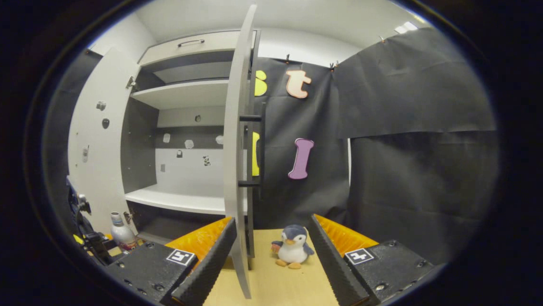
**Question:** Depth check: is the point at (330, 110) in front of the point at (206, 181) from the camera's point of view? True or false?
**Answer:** false

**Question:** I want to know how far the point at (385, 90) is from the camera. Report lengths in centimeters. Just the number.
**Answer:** 54.9

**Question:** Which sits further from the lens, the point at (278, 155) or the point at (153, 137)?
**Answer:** point at (278, 155)

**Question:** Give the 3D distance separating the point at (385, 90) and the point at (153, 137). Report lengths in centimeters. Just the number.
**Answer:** 119.8

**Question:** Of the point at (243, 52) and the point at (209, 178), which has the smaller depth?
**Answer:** point at (243, 52)

